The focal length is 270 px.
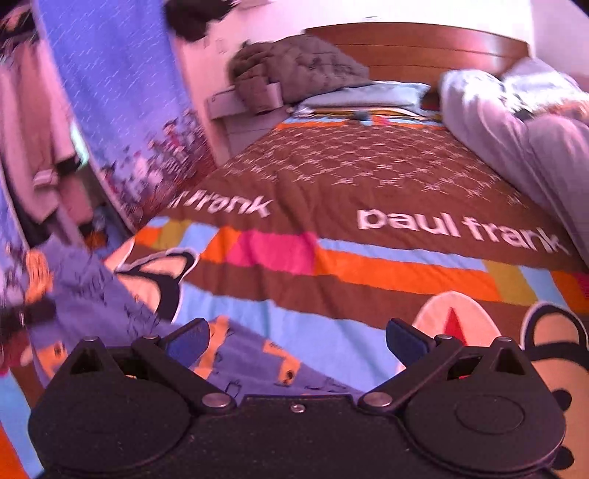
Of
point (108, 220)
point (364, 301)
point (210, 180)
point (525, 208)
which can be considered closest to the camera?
point (364, 301)

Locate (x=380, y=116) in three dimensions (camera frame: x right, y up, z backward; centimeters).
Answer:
(39.1, 65.2, -114.2)

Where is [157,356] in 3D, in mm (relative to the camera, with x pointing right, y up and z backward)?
(-41, -29, -69)

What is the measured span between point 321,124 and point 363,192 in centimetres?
69.2

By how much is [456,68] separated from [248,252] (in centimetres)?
163.5

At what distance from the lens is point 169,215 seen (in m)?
0.545

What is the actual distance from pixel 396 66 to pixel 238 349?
1694 millimetres

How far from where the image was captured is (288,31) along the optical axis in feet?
4.540

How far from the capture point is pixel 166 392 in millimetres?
54

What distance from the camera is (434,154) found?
2.248 ft

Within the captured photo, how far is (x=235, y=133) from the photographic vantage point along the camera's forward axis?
1441 millimetres

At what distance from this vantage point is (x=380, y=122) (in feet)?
3.436

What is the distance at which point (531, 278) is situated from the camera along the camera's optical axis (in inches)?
11.51

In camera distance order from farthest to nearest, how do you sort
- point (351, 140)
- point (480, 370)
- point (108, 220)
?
point (108, 220) > point (351, 140) > point (480, 370)

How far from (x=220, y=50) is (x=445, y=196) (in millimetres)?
1566

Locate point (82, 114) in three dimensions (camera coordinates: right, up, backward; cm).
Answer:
(-71.6, 46.8, -61.2)

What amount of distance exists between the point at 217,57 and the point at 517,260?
171.8 cm

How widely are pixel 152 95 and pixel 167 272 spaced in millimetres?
898

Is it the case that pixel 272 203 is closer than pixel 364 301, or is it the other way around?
pixel 364 301

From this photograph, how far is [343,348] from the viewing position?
27.7 centimetres

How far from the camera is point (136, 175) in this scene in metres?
0.878

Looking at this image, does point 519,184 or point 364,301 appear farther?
point 519,184
